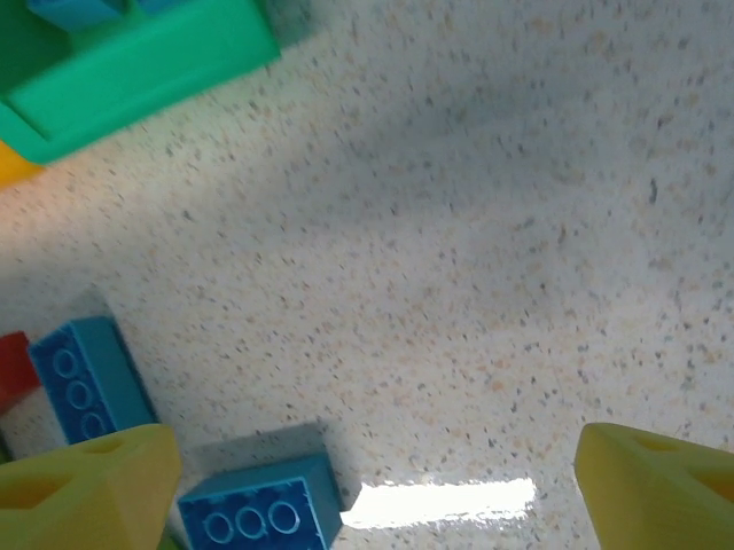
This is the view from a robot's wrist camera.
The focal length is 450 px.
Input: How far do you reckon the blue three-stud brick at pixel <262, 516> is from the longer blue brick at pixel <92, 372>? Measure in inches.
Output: 3.9 inches
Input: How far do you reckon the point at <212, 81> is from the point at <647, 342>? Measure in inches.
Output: 7.3 inches
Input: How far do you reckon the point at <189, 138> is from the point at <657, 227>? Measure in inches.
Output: 7.7 inches
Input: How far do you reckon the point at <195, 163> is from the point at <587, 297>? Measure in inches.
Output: 6.9 inches
